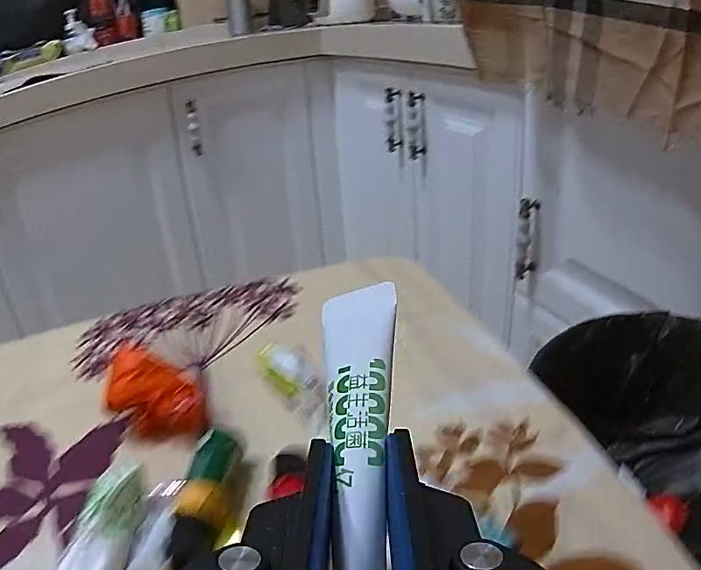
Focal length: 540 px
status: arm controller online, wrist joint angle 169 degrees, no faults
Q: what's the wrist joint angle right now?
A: 169 degrees
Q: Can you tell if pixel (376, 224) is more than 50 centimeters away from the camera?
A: Yes.
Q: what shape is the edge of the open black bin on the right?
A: rounded, like a curve
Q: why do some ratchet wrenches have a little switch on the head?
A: it flips the direction the ratchet drives, so you can either tighten or loosen.
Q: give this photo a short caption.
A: a gripper holds a white and green tube over a cluttered kitchen table.
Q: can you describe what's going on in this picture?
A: a gripper is holding up a white tube with green print above a table covered in a plant-patterned cloth. a few small items, including something crumpled and orange, are scattered on the table. behind it are white cabinets under a counter, with a black-lined bin off to the right.
